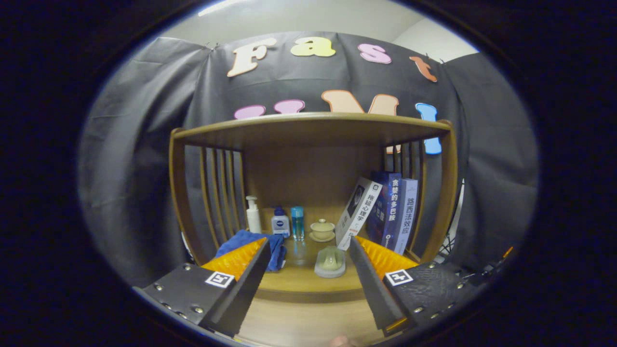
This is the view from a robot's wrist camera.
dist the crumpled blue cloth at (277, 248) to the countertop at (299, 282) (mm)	114
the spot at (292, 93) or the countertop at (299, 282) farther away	spot at (292, 93)
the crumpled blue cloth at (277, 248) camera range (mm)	356
